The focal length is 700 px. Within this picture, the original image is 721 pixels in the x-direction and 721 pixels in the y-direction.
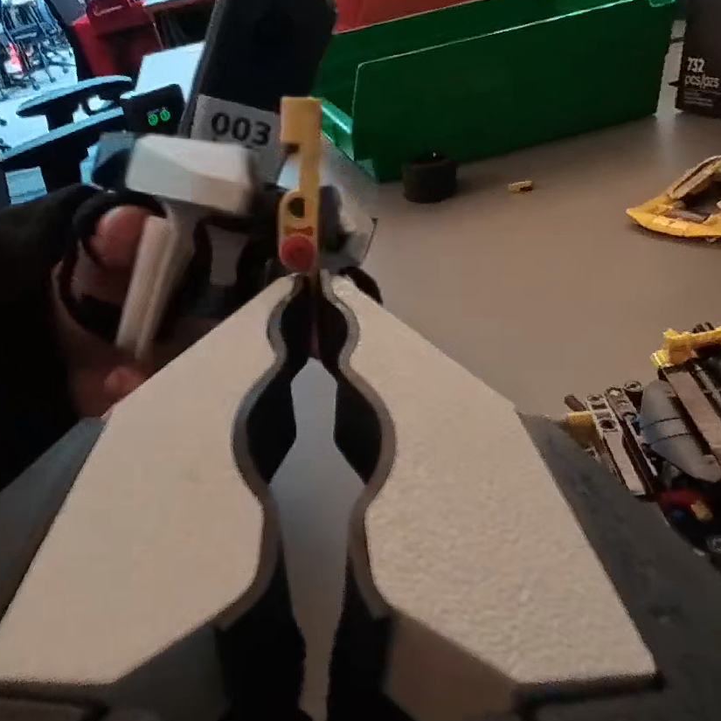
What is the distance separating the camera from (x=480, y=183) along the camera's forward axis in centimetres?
57.5

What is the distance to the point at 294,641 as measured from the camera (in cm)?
23.1

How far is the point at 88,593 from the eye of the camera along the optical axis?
0.230ft

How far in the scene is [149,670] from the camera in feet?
0.210

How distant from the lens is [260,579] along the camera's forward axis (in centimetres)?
7.3

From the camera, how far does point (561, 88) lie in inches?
23.91

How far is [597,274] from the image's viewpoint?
16.35 inches

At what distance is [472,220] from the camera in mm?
513
